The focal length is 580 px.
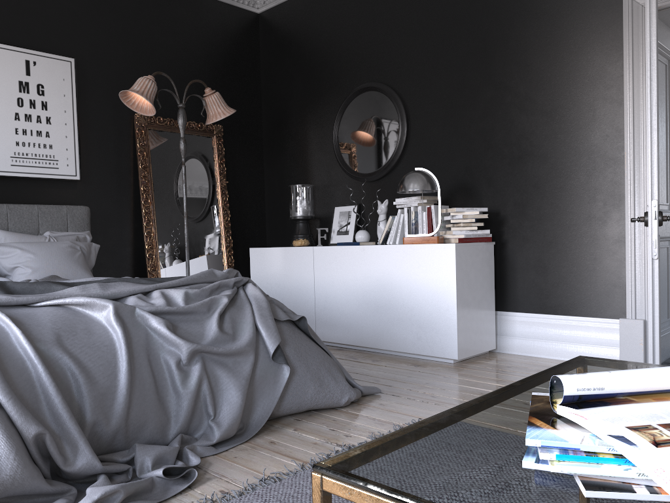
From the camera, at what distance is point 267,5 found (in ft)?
21.0

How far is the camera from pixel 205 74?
6.06 meters

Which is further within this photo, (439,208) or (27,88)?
(27,88)

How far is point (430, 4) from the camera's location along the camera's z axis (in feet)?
16.3

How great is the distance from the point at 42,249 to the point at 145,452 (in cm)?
255

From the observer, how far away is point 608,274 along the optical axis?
4.06m

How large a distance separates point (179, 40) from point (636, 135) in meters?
4.32

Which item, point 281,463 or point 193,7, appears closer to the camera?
point 281,463

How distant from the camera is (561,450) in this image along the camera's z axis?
2.55 ft

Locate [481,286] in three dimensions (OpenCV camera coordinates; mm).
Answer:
(1113, 178, 4413)

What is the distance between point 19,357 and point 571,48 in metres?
3.98

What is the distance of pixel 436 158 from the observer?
5.00 metres

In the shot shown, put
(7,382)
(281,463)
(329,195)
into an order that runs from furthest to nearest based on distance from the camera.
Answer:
(329,195)
(281,463)
(7,382)

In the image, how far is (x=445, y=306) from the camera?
13.9 feet

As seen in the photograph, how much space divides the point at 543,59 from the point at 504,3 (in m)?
0.59

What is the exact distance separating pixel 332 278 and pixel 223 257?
1539mm

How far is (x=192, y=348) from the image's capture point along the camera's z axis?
268 centimetres

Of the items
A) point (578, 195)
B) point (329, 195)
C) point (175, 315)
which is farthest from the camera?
point (329, 195)

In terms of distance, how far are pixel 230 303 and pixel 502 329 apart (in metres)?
2.45

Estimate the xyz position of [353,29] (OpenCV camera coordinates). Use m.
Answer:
(0.18, -2.25, 5.59)

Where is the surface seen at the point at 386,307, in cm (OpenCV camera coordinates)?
(41, 35, 462)

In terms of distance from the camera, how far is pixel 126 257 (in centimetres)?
546

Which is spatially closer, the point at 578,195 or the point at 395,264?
the point at 578,195
